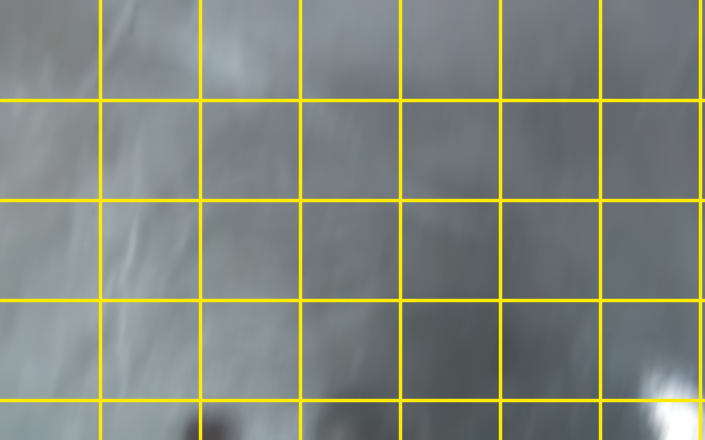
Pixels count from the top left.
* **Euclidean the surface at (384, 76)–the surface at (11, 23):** 7.3 cm
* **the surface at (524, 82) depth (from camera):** 9.7 cm
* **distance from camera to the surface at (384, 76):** 10.1 cm
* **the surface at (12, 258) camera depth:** 11.7 cm
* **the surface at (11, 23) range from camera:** 11.1 cm
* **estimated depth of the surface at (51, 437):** 11.9 cm
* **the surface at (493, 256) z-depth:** 10.1 cm
